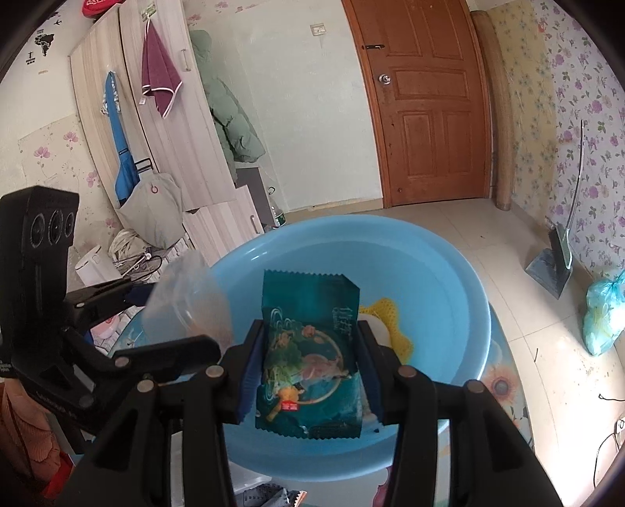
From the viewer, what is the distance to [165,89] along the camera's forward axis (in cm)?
53.8

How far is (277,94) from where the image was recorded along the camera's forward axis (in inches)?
46.35

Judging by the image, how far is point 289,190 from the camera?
1.587 metres

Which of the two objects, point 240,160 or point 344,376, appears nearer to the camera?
point 344,376

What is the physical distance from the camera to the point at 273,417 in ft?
0.307

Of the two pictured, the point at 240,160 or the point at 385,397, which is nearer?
the point at 385,397

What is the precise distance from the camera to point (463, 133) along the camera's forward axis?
3.881 ft

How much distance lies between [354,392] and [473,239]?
1.389 metres

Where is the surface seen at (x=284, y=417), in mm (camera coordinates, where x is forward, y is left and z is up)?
(94, 12, -71)

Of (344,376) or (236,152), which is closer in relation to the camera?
(344,376)

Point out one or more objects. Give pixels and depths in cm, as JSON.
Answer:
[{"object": "teal snack packet", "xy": [309, 358], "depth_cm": 10.5}, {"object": "blue basin", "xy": [449, 273], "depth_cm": 16.9}]

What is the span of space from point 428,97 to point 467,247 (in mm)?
952

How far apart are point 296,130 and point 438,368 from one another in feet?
4.936

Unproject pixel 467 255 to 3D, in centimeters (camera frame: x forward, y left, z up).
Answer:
(104.9, -82.0, 4.2)

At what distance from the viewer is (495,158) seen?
1192 mm

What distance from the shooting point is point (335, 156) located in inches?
56.04

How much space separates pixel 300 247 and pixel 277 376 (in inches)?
7.49

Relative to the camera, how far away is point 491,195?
1384mm
